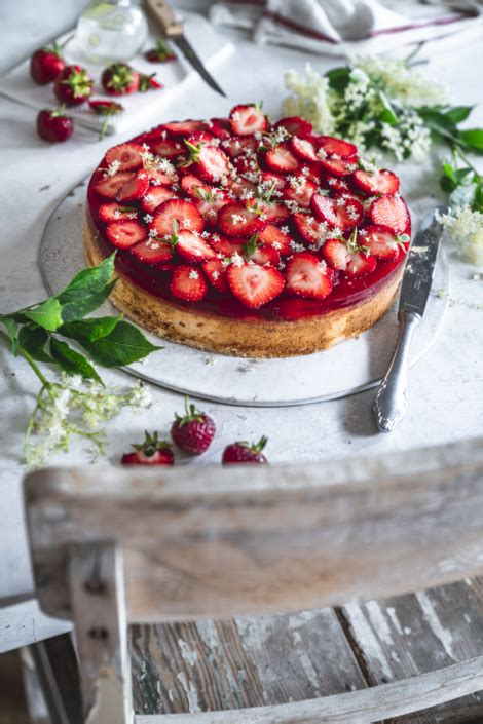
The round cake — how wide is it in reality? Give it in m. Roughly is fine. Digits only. 0.25
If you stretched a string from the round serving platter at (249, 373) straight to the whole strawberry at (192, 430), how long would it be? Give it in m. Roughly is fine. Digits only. 0.09
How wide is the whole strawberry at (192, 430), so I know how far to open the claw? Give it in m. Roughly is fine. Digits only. 0.03
